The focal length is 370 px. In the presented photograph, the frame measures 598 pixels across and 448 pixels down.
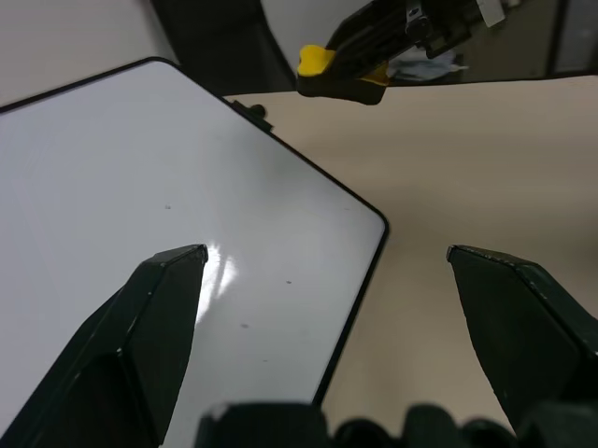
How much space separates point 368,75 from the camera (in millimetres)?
218

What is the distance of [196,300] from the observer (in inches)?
3.85

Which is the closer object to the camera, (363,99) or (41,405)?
(41,405)

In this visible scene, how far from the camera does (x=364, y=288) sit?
20.1 cm

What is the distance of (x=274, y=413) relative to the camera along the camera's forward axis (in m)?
0.056

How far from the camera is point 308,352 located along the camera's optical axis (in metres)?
0.174

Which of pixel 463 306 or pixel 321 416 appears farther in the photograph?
pixel 463 306

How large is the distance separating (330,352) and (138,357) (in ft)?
0.420

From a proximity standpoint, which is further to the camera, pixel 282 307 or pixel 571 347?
pixel 282 307

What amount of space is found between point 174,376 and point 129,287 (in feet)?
0.073

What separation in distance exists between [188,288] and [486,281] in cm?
6.9

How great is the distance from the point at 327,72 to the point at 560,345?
204 millimetres

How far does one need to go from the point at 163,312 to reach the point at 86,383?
0.059 ft

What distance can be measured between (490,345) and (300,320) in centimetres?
10.9

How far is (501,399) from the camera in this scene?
7.8 centimetres

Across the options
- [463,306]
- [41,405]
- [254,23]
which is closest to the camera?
[41,405]

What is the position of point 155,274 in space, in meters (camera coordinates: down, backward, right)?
(0.010, -0.072, -0.028)

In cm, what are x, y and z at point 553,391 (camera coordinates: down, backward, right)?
(2.9, -6.3, 4.4)

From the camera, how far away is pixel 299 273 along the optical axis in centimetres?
19.7

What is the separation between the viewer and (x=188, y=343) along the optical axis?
8.9cm

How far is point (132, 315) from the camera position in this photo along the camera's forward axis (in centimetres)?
6.2

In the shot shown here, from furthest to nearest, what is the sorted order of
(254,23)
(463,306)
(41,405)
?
1. (254,23)
2. (463,306)
3. (41,405)

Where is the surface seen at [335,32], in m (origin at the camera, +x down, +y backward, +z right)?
(-0.116, -0.219, 0.022)
